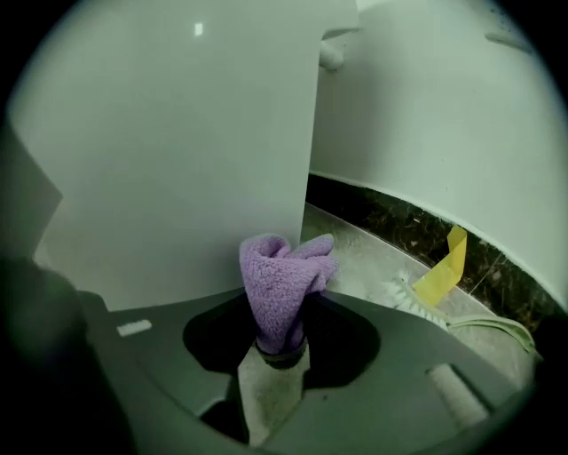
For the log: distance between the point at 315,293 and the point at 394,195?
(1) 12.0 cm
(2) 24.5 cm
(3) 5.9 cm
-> 2
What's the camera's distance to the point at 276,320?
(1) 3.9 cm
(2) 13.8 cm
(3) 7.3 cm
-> 3
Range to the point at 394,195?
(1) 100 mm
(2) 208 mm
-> 2
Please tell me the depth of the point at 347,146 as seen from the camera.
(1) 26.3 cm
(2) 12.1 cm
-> 1
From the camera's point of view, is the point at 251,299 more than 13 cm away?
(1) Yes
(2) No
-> 2
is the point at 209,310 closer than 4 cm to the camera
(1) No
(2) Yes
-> 1
